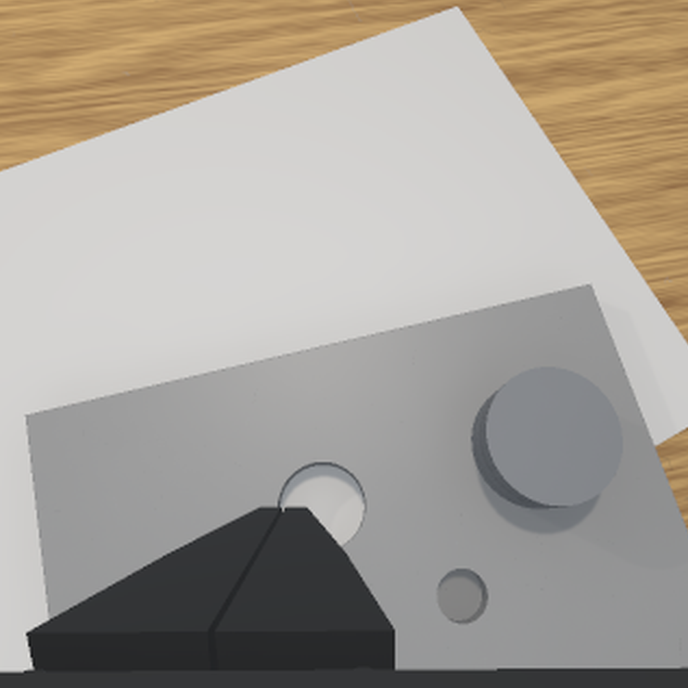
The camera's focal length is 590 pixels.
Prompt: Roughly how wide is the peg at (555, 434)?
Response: ~4.6 cm

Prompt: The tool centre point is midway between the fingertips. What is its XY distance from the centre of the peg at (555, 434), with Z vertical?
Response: ~8.8 cm

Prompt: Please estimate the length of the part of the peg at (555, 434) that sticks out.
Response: ~2.1 cm

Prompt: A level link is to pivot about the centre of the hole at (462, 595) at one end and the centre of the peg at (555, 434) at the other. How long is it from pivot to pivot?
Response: ~5.8 cm

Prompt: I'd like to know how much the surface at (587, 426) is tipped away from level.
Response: ~0 degrees

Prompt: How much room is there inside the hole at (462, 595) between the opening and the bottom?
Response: ~0.8 cm

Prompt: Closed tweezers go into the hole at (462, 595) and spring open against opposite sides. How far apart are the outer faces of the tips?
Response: ~1.7 cm

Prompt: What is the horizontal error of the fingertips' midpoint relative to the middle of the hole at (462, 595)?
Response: ~5.6 cm

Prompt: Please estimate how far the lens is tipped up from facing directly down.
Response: ~18 degrees

